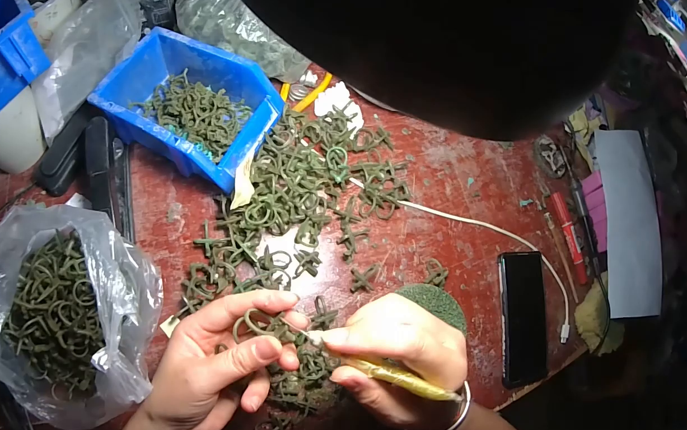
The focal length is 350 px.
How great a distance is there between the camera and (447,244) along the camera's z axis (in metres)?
0.389

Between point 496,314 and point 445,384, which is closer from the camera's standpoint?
point 445,384

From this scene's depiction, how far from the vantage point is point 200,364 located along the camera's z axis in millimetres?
187

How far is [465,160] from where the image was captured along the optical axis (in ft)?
1.432

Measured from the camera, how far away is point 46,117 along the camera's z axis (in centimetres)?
27.3

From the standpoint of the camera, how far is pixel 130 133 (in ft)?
1.049

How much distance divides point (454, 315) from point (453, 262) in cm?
6.6

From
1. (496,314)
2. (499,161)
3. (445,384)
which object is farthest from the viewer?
(499,161)

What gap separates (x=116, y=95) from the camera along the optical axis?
0.960 ft

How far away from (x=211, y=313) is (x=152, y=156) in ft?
0.730

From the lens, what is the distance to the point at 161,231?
12.50 inches

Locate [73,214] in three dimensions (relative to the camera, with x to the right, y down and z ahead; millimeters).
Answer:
(-199, 2, 198)

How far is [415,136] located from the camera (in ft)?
1.414

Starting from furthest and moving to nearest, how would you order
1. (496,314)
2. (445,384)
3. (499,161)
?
(499,161) > (496,314) > (445,384)

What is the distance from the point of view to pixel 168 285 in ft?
0.991

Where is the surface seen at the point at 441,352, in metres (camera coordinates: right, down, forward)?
(0.058, 0.078, 0.182)

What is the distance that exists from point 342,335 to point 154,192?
0.860ft

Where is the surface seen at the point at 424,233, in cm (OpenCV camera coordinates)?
(9.2, 2.1, 38.7)

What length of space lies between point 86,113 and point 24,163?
0.114 meters

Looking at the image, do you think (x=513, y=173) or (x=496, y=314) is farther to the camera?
(x=513, y=173)

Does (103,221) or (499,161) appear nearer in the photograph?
(103,221)

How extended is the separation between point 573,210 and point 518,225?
131 millimetres

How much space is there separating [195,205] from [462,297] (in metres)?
0.311
